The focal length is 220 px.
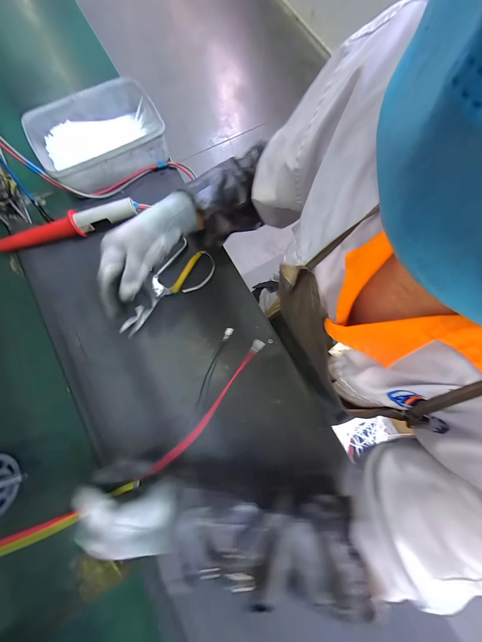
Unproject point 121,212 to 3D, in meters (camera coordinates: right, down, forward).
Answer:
(-0.216, -0.195, 0.391)

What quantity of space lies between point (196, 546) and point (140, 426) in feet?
0.59

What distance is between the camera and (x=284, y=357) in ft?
1.20

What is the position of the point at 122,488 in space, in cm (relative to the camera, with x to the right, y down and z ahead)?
(-14.2, 20.1, 25.9)

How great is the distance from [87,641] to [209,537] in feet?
1.01

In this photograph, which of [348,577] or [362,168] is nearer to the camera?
[362,168]

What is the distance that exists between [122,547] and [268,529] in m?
0.14

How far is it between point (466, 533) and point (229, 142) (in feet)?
5.97

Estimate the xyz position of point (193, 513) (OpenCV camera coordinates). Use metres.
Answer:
(-0.047, 0.191, 0.215)

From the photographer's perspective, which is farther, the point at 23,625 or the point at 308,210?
the point at 23,625

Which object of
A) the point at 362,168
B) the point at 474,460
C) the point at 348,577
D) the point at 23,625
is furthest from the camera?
the point at 23,625

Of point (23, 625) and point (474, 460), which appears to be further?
point (23, 625)

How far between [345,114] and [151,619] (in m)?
0.62

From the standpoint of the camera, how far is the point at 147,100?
1.400 feet

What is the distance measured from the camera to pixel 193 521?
21.1cm

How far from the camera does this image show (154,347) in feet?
1.21

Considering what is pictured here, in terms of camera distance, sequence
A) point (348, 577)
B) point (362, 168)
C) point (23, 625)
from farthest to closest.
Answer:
point (23, 625) → point (348, 577) → point (362, 168)

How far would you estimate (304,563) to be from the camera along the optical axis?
8.18 inches

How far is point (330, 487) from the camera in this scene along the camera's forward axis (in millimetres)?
254

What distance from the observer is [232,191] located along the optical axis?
32.4 cm

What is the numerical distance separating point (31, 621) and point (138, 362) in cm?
37.5

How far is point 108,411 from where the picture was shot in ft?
1.12

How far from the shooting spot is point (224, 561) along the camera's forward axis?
0.656ft
